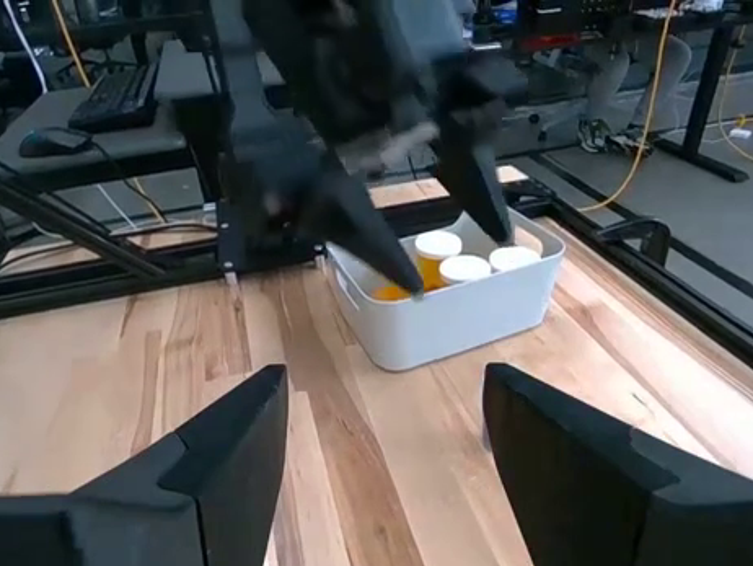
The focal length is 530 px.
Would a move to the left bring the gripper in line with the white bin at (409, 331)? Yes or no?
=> No.
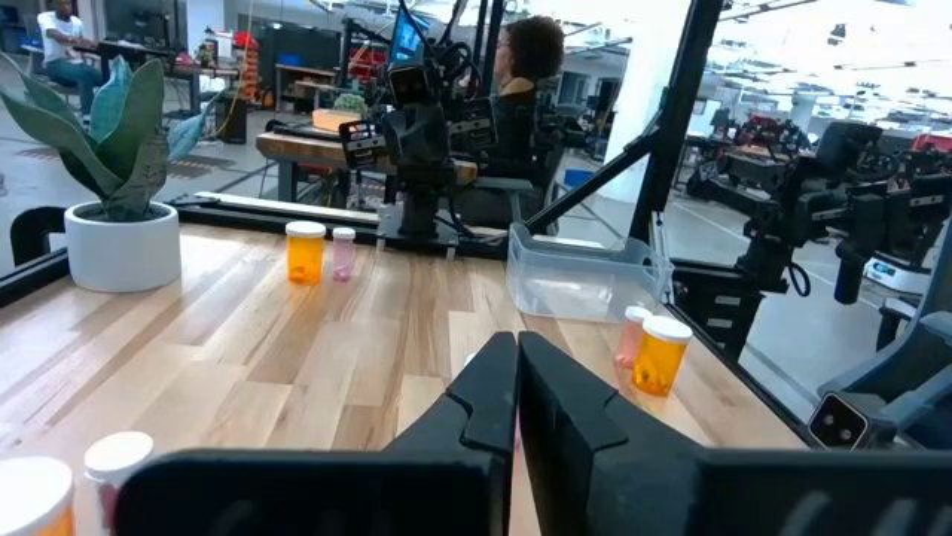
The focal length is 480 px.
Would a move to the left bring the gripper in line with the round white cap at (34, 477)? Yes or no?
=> Yes.
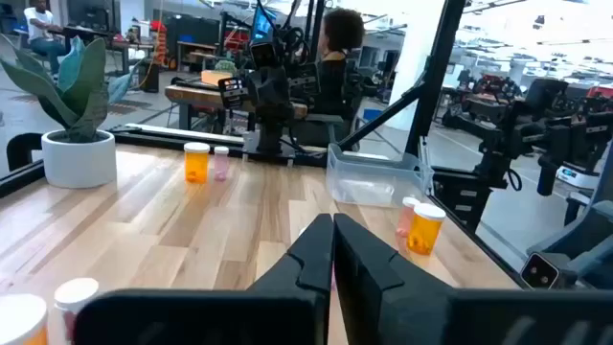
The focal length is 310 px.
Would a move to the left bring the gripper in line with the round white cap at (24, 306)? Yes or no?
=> Yes.
